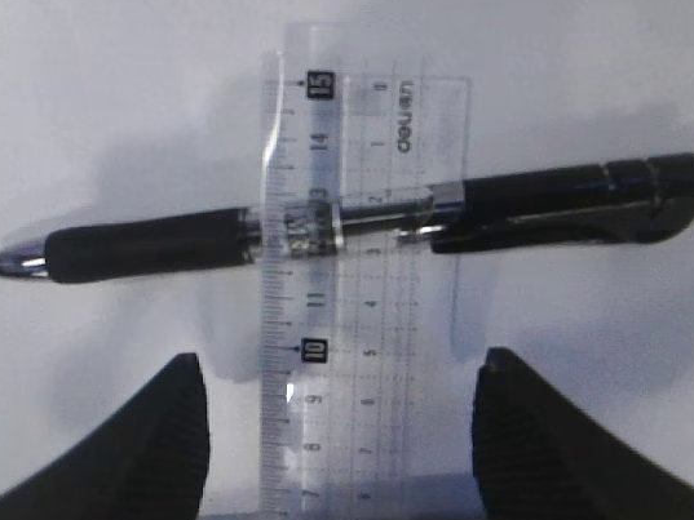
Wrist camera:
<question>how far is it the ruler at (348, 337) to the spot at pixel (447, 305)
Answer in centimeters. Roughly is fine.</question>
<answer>2 cm</answer>
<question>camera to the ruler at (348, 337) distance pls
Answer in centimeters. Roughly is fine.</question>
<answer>13 cm</answer>
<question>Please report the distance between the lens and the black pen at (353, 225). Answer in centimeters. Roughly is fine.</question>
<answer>12 cm</answer>
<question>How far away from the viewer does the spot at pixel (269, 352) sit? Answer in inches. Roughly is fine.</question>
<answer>5 in</answer>
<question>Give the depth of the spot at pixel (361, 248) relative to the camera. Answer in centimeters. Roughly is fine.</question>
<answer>13 cm</answer>
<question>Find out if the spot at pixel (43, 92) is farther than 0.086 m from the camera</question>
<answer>yes</answer>
